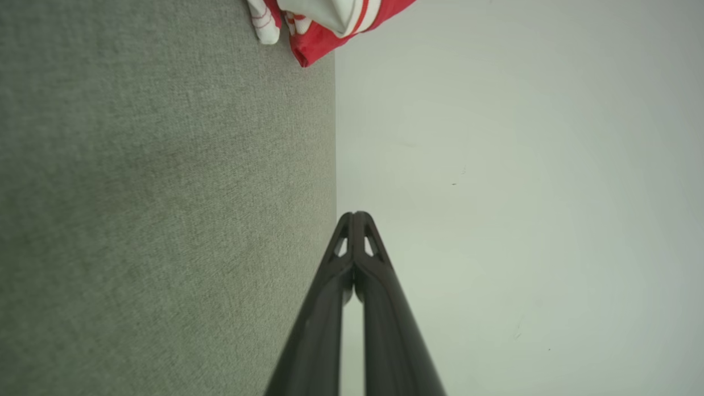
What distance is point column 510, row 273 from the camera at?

Approx. 51.7 cm

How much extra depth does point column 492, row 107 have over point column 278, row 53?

Approx. 24.9 cm

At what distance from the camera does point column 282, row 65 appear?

Approx. 21.5 cm

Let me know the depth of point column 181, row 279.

Approx. 14.0 cm

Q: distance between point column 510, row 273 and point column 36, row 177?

Approx. 60.5 cm

